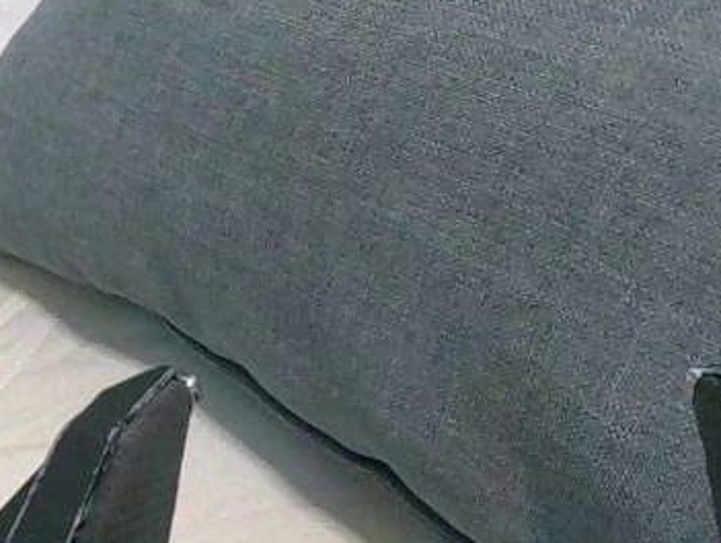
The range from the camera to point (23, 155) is 0.255 m.
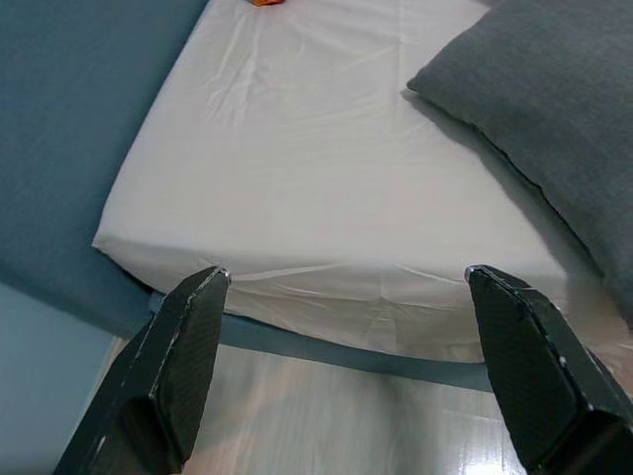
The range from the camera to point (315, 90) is 0.575 m.
